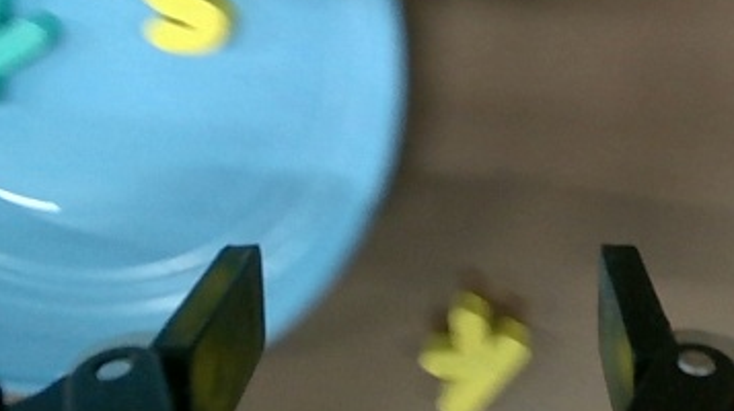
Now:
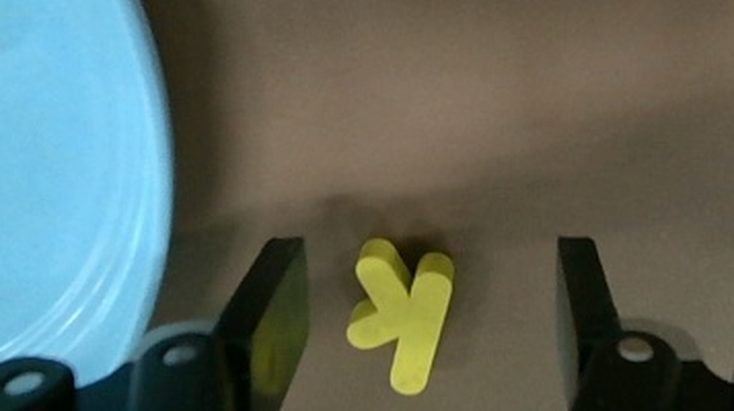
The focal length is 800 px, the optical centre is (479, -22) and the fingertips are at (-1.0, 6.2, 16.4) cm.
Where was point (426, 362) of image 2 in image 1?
[483, 405]
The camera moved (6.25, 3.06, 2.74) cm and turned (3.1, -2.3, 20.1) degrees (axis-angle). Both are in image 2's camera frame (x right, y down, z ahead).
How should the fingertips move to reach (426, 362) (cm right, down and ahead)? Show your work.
Match in image 1: (483, 405)
Lens distortion: small
With the camera's turn undone = (483, 405) rotated by (-3.1, 2.3, -20.1) degrees = (675, 429)
Shift in x = 675 - 426 = 249 px
Pixels from centre = 675 - 479 = 196 px
Depth = (focal length × move right - pixels from centre × move ahead) / shift = (800 × 6.25 - 196 × 2.74) / 249 = (5000 - 537.04) / 249 = 4462.96 / 249 = 17.9 cm
Right of the camera = (x - centre x) × depth / focal length = (426 - 479) × 17.9 / 800 = -1.2 cm
Down from the camera = (y - centre y) × depth / focal length = (362 - (-22)) × 17.9 / 800 = 8.6 cm
From the fingertips = (right, down, depth) - fingertips = (-1.2, 8.6, 17.9) - (-1.0, 6.2, 16.4) = (-0.2, 2.4, 1.5) cm
Would the fingertips close on that exact spot? no
